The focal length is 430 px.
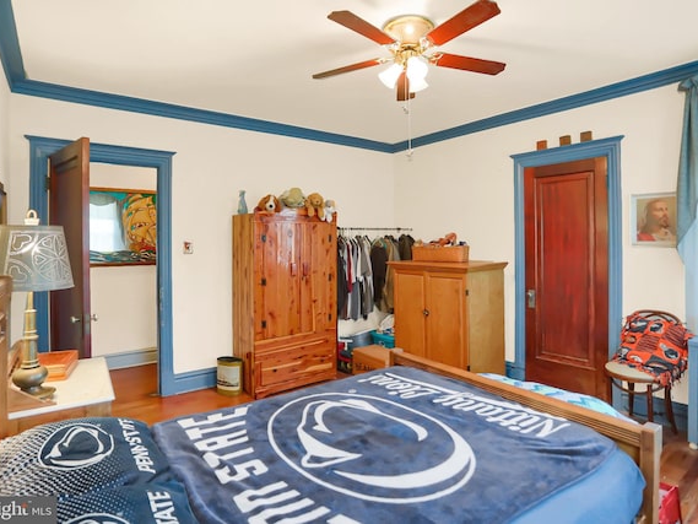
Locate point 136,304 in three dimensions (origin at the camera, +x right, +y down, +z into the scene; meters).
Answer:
(-2.44, 0.49, 5.08)

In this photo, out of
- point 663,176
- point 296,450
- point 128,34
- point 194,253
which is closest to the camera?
point 296,450

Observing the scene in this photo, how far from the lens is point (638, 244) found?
3.33m

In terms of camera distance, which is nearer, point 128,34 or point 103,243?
point 128,34

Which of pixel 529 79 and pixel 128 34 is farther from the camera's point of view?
pixel 529 79

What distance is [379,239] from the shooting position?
207 inches

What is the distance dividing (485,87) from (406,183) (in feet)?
6.68

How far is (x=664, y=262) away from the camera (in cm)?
320

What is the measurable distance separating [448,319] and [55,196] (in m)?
3.27

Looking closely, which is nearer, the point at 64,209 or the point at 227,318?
the point at 64,209

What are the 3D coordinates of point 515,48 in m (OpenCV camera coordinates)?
(1.07, -1.37, 2.74)

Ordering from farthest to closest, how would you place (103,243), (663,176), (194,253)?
1. (103,243)
2. (194,253)
3. (663,176)

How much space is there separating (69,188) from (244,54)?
56.6 inches

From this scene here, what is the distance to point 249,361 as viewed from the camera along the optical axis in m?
4.06

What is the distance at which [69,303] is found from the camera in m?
2.92

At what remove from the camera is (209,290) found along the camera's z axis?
4239 mm

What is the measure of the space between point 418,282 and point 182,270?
2.23 metres

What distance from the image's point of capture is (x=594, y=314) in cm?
358

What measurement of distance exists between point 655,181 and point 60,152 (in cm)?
431

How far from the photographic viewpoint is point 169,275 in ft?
13.2

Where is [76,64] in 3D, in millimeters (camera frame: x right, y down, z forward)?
(-1864, -1354, 3042)

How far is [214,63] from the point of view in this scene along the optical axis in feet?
9.89

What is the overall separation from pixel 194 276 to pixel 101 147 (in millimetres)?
1327
